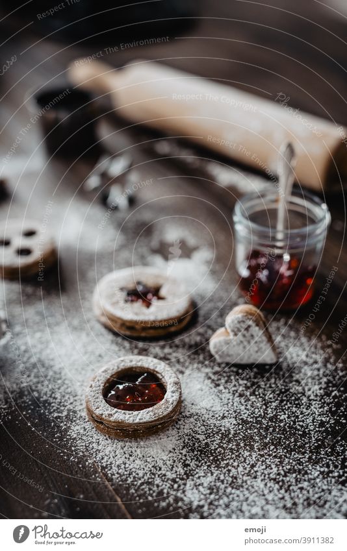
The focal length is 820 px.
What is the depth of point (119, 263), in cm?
54.0
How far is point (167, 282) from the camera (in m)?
0.501
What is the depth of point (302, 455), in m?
0.414
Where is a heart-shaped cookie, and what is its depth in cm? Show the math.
Position in the image: (244, 338)
Endpoints: (213, 333), (273, 343)
Span in pixels = sqrt((273 - 213)^2 + (343 - 333)^2) = 61 px
Actual span: about 3.4 cm
Depth = focal length * actual span / span in pixels = 820 * 3.4 / 61 = 45.7 cm
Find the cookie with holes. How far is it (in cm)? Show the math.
Position in the image: (142, 302)
Endpoints: (93, 297), (192, 309)
Span in pixels = sqrt((192 - 93)^2 + (309 - 297)^2) = 100 px
Actual span: about 5.9 cm
Depth = focal length * actual span / span in pixels = 820 * 5.9 / 100 = 48.4 cm
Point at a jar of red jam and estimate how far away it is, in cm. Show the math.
Position in the image: (279, 248)
Endpoints: (271, 308), (295, 190)
Span in pixels = sqrt((295 - 271)^2 + (308 - 190)^2) = 120 px
Actual span: about 7.3 cm
Depth = focal length * actual span / span in pixels = 820 * 7.3 / 120 = 49.9 cm
